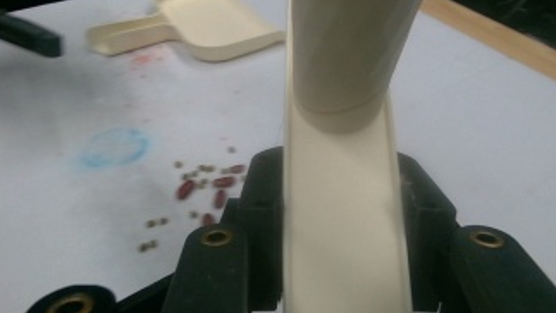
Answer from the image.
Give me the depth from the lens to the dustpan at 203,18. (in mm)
It's roughly 445 mm from the lens.
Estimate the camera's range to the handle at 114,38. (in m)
0.378 m from the camera.
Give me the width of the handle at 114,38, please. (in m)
Probably around 0.030 m.
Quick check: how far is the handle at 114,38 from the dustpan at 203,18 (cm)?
Best guess: 11.0 cm.
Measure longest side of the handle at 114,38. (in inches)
Around 3.3 in, longest side.
